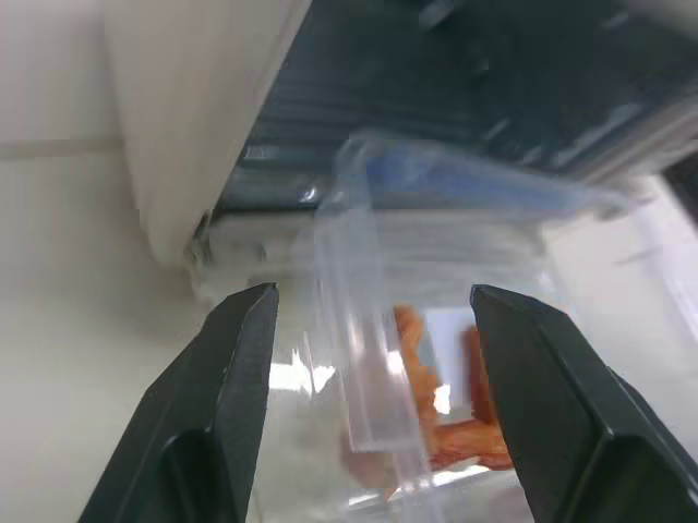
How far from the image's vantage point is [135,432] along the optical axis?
0.06 m

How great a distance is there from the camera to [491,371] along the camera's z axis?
0.09m

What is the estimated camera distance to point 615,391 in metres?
0.06

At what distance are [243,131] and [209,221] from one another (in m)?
0.06

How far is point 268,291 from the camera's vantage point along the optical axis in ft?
0.30

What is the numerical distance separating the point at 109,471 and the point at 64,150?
0.544 feet

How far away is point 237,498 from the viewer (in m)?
0.07

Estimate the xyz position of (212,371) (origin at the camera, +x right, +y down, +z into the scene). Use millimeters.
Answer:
(-20, 16, 63)

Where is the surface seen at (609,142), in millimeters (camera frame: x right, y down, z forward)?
(141, -66, 232)

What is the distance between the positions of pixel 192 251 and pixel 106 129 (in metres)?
0.07

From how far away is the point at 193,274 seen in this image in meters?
0.17

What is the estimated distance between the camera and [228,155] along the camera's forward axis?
115 mm

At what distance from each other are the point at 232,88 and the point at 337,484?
14.8 centimetres

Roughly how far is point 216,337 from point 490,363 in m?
0.06

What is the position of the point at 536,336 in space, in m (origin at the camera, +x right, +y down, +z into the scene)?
(0.031, 0.012, 0.071)

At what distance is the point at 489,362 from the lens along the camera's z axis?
9.2 centimetres

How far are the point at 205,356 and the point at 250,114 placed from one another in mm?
61

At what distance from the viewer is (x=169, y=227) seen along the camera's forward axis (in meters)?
0.15
